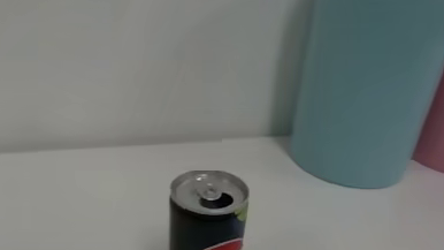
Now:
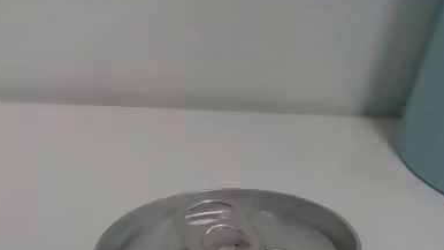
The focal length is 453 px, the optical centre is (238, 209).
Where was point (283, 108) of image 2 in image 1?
[217, 135]
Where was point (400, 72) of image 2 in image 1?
[287, 105]
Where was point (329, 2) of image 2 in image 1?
[236, 70]
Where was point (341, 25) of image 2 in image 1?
[245, 82]
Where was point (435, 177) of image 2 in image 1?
[310, 167]
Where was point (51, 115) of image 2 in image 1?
[71, 155]
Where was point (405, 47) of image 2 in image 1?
[287, 90]
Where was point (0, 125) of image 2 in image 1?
[42, 163]
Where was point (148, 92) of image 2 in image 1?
[130, 134]
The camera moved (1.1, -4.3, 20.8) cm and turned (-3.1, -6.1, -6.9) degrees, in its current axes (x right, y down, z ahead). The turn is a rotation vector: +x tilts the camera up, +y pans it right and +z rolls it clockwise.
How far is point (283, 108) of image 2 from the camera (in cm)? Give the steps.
Match in image 1: (217, 135)
Lens distortion: small
Corrected for the turn = (217, 135) rotated by (3.1, 6.1, 6.9) degrees = (276, 110)
Shift in x = 276 − 283 = -7 px, too small to triangulate
Depth ≈ 38.6 cm
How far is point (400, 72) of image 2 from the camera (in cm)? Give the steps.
Match in image 1: (287, 105)
Lens distortion: small
Corrected for the turn = (287, 105) rotated by (3.1, 6.1, 6.9) degrees = (352, 86)
Shift in x = 352 − 400 = -48 px
Pixels from centre = 352 − 238 = 114 px
Depth = (focal length × move right − pixels from centre × move ahead) / shift = (453 × 1.1 − 114 × 20.8) / (-48) = (498.3 − 2371.2) / (-48) = -1872.9 / (-48) = 39.0 cm
